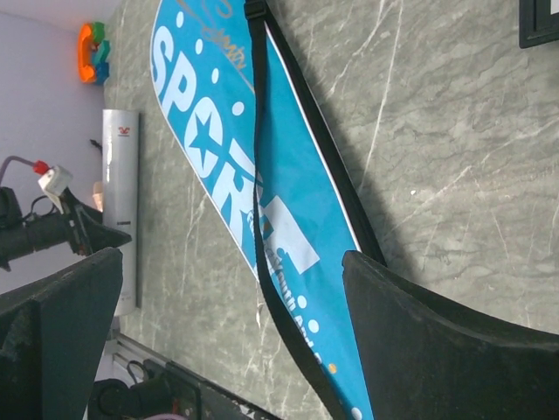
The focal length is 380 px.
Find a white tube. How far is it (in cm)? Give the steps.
Location: (119, 120)
Opposite edges: (103, 212), (136, 212)
Span in pixels = 136 - 103 = 33 px
Actual span ≈ 6.2 cm
Depth = focal length · actual span / span in pixels = 380 · 6.2 / 33 = 71.4 cm
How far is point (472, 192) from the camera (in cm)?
27.3
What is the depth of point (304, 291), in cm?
35.6
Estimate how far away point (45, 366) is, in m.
0.093
